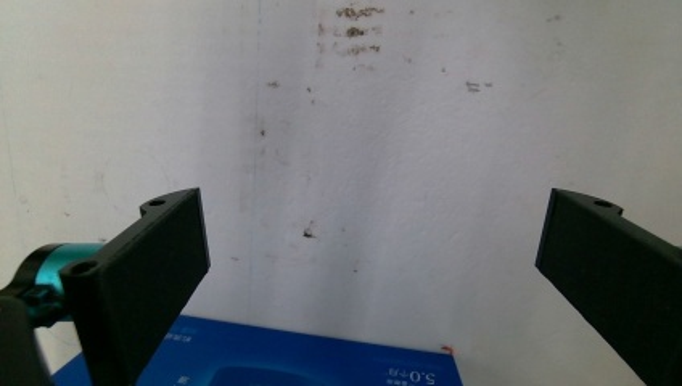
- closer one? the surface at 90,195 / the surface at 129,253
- the surface at 129,253
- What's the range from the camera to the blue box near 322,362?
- 9.2 inches
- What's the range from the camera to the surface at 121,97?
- 9.1 inches
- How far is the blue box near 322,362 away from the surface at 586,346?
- 7.5 inches
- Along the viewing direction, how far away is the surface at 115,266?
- 2.5 inches
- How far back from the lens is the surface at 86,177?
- 9.7 inches
